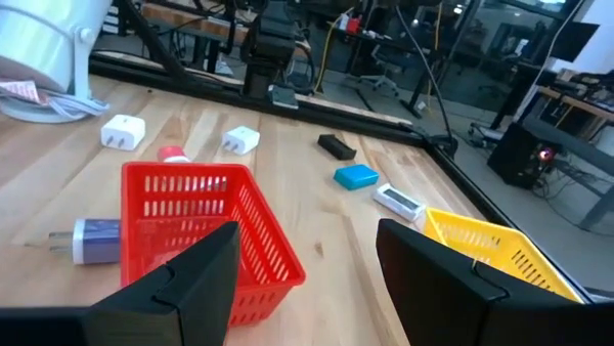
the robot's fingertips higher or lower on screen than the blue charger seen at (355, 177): Lower.
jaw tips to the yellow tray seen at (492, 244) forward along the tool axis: 217mm.
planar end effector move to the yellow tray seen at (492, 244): Right: 214mm, down: 134mm.
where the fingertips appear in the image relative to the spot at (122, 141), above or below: Below.
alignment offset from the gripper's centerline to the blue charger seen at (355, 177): Right: 88mm, down: 105mm.
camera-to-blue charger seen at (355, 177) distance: 470mm.
